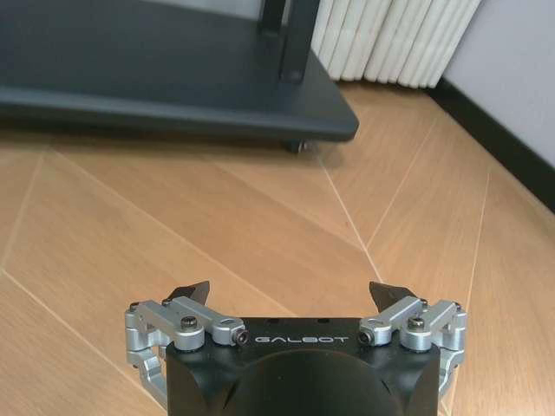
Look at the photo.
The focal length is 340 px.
1. Compared with pixel <96, 87>, is pixel <431, 70> farther from the camera?
yes
2. i need the depth for pixel <114, 387>
A rough figure will do.
about 29 centimetres
3. I'm checking: pixel <192, 66> further than 30 centimetres from the camera?
yes
4. For this image, determine the depth of pixel <209, 178>. A rough figure will do.
about 49 centimetres
5. So how far away from us is pixel <192, 173> in this picture? A rough figure will do.
about 49 centimetres
6. How far off is pixel <251, 309> from whoever took this picture? A rough figure will do.
about 36 centimetres
7. dist pixel <96, 87> to pixel <431, 70>? A rough figure will do.
about 74 centimetres
